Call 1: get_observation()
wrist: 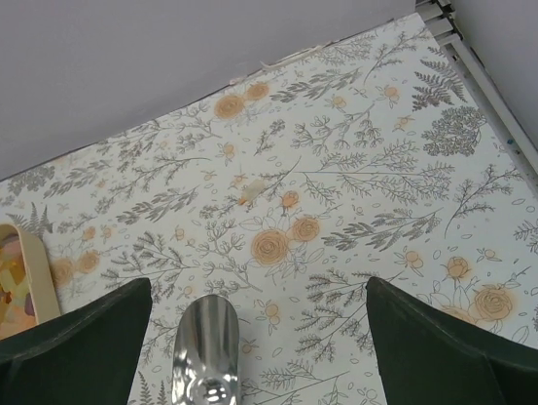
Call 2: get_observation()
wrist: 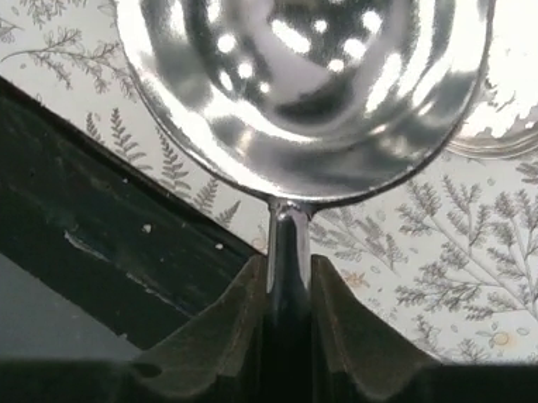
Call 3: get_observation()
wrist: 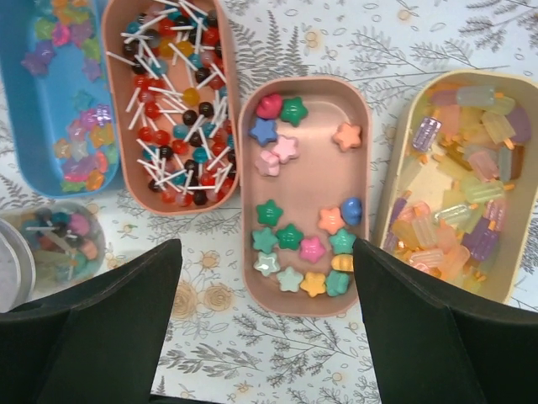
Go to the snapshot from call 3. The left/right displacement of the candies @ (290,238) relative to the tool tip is 2.0 centimetres right.
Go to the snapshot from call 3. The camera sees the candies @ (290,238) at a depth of 29.2 centimetres.
